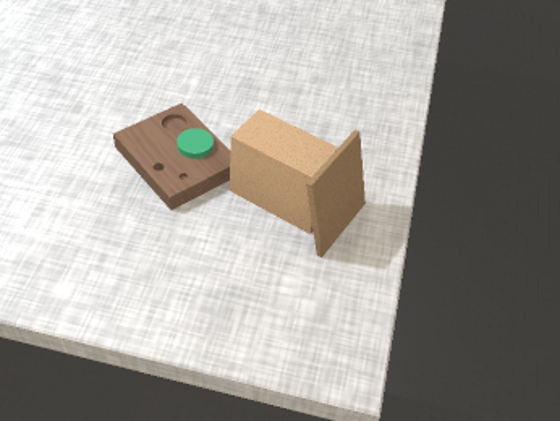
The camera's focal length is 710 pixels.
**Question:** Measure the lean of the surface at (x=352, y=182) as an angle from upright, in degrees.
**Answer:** 14°

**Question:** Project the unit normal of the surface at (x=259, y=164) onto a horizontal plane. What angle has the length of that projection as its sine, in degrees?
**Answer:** 90°

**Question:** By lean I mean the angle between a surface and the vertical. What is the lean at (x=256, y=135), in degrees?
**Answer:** 90°

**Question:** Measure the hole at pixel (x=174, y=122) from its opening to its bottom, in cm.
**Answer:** 0.6cm

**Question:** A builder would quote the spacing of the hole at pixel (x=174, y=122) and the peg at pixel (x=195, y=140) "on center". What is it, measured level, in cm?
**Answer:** 4.2cm

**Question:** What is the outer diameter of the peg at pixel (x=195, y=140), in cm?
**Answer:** 3.6cm

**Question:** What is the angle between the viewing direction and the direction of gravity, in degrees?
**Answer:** 41°

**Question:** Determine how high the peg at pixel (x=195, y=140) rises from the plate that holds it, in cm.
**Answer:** 0.7cm

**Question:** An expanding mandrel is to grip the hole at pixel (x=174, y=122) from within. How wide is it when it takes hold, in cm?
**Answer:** 2.6cm

